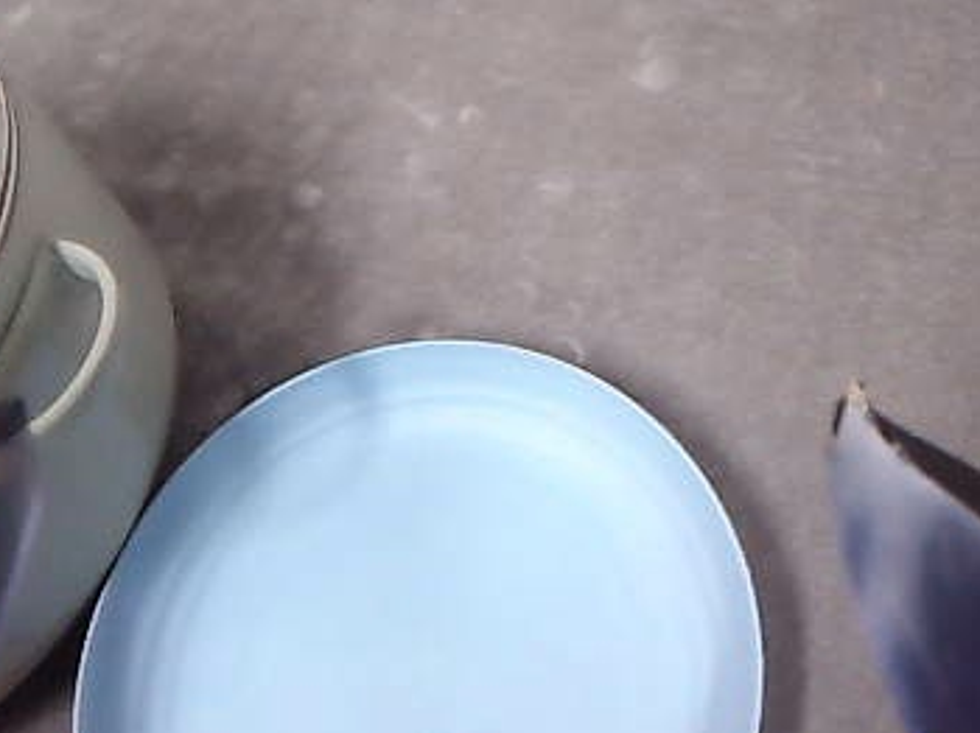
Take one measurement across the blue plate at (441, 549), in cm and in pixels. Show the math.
Real size ≈ 19.8 cm
Edges: (99, 602), (754, 602)
Size in the image = 754 − 99 = 655 px
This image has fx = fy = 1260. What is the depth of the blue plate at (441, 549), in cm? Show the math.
Depth = focal length × real size / size in the image = 1260 × 19.8 / 655 = 38.1 cm
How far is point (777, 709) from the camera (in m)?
0.35
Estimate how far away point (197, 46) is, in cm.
57.4
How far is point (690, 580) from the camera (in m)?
0.37
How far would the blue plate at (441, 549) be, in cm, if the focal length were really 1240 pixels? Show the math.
Depth = focal length × real size / size in the image = 1240 × 19.8 / 655 = 37.5 cm
